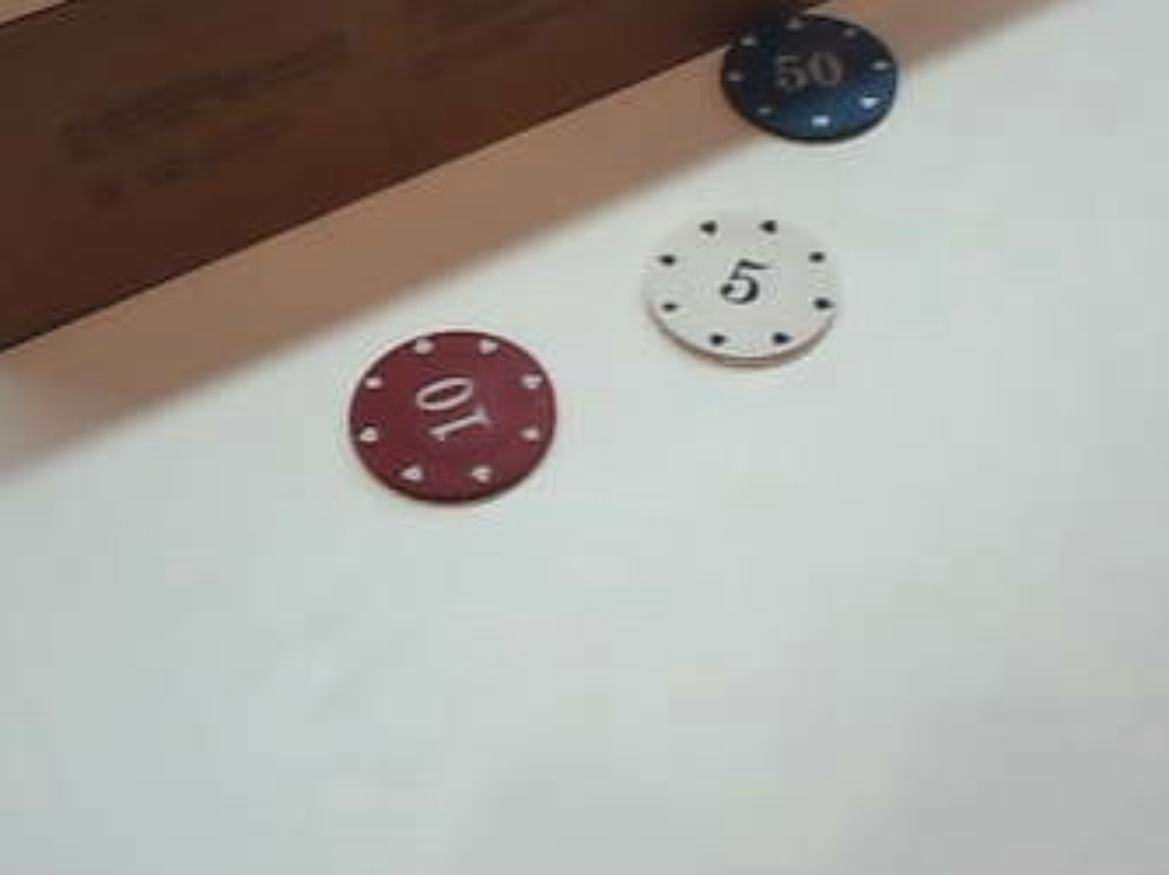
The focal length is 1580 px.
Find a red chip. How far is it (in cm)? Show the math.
Pixel: (453, 418)
Edge pixels: (351, 418), (554, 418)
Size in pixels = 554 − 351 = 203 px
Actual size ≈ 3.7 cm
Depth = focal length × actual size ÷ size in pixels = 1580 × 3.7 ÷ 203 = 28.8 cm
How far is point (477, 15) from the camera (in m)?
0.31
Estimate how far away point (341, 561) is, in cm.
27.3
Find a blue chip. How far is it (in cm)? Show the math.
Pixel: (810, 75)
Edge pixels: (722, 78), (897, 78)
Size in pixels = 897 − 722 = 175 px
Actual size ≈ 3.8 cm
Depth = focal length × actual size ÷ size in pixels = 1580 × 3.8 ÷ 175 = 34.3 cm
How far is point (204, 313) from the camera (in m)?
0.31
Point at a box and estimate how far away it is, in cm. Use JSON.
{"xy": [148, 12], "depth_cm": 27.1}
